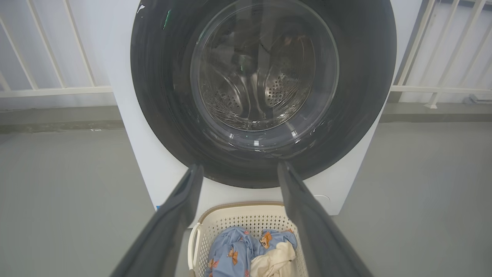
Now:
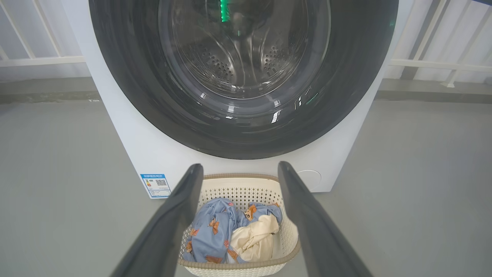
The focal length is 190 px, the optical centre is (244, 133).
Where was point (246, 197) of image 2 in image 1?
[260, 224]
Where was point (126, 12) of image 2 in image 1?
[162, 60]
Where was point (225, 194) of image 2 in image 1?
[239, 223]
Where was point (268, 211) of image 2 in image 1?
[284, 238]
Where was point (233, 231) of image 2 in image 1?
[251, 260]
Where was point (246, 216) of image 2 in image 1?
[262, 244]
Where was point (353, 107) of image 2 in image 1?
[359, 136]
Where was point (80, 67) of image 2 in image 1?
[81, 97]
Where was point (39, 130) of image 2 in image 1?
[39, 162]
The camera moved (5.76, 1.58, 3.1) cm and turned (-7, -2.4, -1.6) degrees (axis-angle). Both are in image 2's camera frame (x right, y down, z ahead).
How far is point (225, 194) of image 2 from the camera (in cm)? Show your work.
Match in image 1: (239, 223)
Lens distortion: small
Corrected for the turn = (239, 223) rotated by (7, 2.4, 1.6) degrees = (245, 196)
Disparity in x = 245 − 225 = 20 px
Pixels from centre = 245 − 244 = 1 px
Depth = (focal length × move right − pixels from centre × move ahead) ÷ disparity = (190 × 5.76 − 1 × 3.1) ÷ 20 = (1094.4 − 3.1) ÷ 20 = 1091.3 ÷ 20 = 54.6 cm
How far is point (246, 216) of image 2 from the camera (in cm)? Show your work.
Match in image 1: (262, 244)
Lens distortion: small
Corrected for the turn = (262, 244) rotated by (7, 2.4, 1.6) degrees = (266, 216)
Disparity in x = 266 − 246 = 20 px
Pixels from centre = 266 − 244 = 22 px
Depth = (focal length × move right − pixels from centre × move ahead) ÷ disparity = (190 × 5.76 − 22 × 3.1) ÷ 20 = (1094.4 − 68.2) ÷ 20 = 1026.2 ÷ 20 = 51.3 cm
